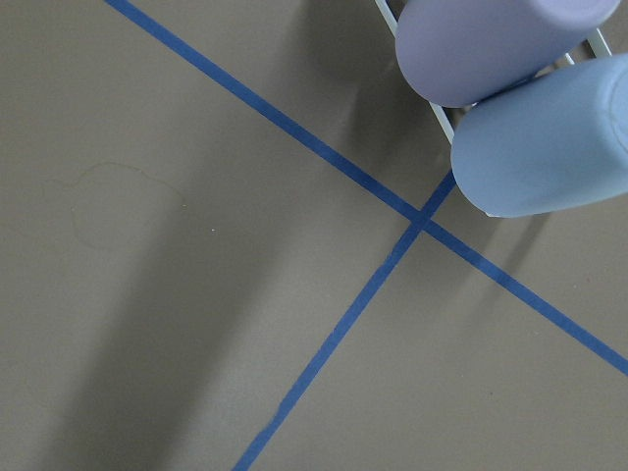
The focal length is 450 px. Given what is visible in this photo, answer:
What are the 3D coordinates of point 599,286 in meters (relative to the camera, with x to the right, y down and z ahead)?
(0.219, 0.040, 0.346)

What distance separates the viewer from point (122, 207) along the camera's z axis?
0.340 meters

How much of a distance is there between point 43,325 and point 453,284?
1.032ft

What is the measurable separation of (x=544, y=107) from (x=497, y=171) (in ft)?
0.135

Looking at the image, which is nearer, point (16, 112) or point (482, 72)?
point (482, 72)

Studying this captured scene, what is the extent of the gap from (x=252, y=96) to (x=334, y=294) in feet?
0.528

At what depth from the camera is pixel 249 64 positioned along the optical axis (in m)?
0.336

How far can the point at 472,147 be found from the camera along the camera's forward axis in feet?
0.843

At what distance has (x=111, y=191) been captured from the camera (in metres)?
0.340

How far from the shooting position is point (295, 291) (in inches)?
13.58

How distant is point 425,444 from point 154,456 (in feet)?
0.690

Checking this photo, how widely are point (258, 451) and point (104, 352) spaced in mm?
141

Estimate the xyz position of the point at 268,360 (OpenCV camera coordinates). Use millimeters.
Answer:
(-35, 97, 347)

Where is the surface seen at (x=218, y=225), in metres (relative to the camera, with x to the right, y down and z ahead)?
(-0.072, -0.007, 0.342)

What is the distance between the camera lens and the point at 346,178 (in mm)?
341

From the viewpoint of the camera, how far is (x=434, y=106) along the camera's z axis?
33.4 centimetres

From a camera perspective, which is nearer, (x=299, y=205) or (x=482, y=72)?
(x=482, y=72)

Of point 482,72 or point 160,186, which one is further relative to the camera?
point 160,186

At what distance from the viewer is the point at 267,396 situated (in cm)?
34.9

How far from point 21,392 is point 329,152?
0.300 metres

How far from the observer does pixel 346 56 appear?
0.336 m
